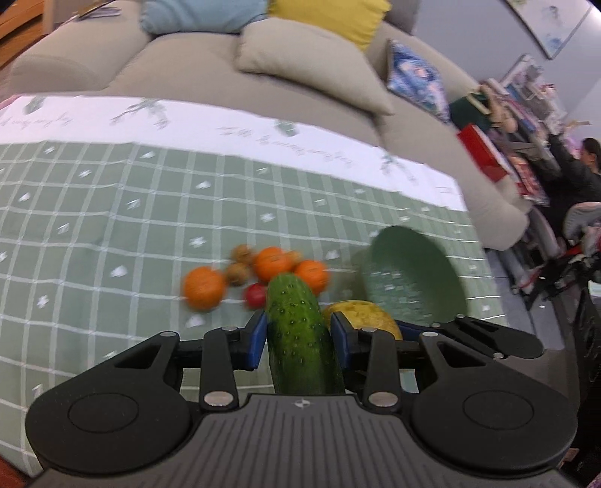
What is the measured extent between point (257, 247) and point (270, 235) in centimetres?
2.8

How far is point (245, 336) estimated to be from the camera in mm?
111

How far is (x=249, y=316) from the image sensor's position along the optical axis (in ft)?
1.01

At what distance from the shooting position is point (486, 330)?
0.17m

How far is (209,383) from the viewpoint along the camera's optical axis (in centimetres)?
6.4

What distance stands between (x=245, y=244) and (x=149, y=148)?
0.733ft

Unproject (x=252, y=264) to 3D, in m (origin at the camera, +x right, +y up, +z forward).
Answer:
(-0.059, -0.015, 0.327)

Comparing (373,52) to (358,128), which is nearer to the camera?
(358,128)

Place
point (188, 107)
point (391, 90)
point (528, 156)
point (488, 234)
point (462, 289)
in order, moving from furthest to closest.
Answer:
point (528, 156), point (488, 234), point (391, 90), point (188, 107), point (462, 289)

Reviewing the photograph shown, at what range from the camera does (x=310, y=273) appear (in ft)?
1.07

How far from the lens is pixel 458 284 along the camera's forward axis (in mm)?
374

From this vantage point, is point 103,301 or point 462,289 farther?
point 462,289

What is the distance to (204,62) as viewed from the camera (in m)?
0.55

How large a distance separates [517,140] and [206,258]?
6.136 feet

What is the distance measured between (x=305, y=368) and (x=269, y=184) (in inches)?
13.82

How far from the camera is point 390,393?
60 millimetres

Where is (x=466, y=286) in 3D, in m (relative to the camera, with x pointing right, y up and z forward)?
(0.340, -0.073, 0.506)

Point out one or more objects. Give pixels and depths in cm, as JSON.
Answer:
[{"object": "stiff cucumber", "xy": [300, 337], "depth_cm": 13.0}]
